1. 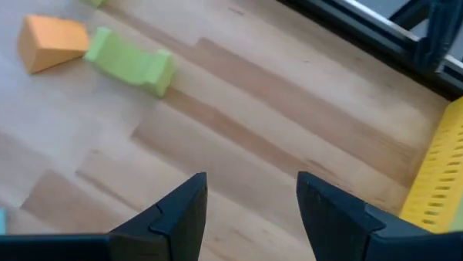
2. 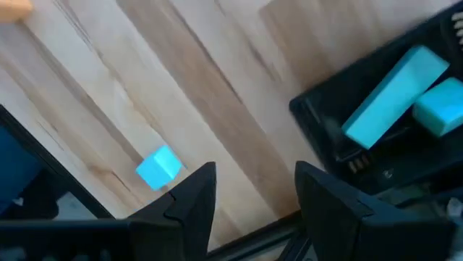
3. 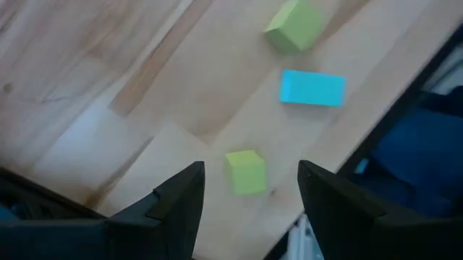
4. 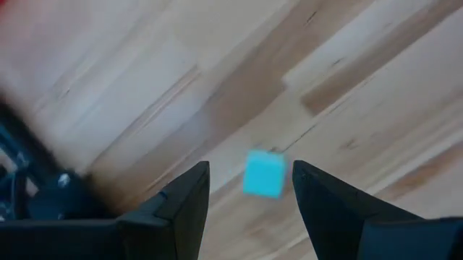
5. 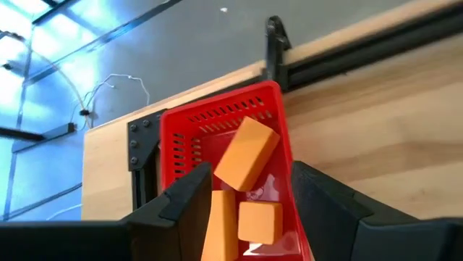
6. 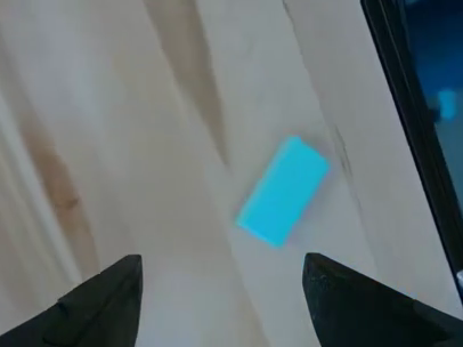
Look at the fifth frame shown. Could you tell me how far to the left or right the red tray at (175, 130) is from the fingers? Compared with the fingertips, the red tray at (175, 130) sits off to the side by 68 mm left.
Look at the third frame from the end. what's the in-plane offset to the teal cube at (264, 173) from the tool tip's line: The planar move that aligns the end effector with the teal cube at (264, 173) is 14 mm right and 37 mm down.
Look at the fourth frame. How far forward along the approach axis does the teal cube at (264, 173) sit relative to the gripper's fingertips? The remaining forward travel before the fingers are even with the teal cube at (264, 173) is 64 mm.
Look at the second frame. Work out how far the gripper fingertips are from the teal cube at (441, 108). The distance separating the teal cube at (441, 108) from the fingertips is 178 mm.
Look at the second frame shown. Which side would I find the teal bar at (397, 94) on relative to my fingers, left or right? With respect to the fingers, the teal bar at (397, 94) is located on the right.
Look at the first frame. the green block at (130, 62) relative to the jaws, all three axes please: To touch the green block at (130, 62), the robot must shift its gripper 97 mm left, 43 mm up and 125 mm forward.
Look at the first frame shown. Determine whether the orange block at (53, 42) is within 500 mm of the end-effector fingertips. yep
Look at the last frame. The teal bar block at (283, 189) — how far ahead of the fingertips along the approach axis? Measured along the approach axis, the fingertips are short of the teal bar block at (283, 189) by 114 mm.
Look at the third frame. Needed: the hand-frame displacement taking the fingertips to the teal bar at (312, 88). The fingertips will meet the teal bar at (312, 88) after a gripper-frame move of 62 mm right, 20 mm up and 118 mm forward.
